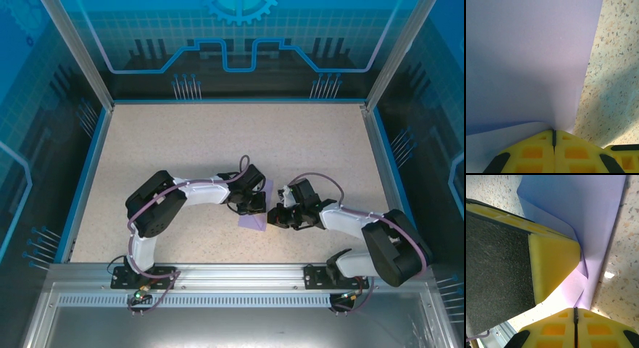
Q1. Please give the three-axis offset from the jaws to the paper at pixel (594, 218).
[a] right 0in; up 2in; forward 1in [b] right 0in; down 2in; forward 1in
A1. a

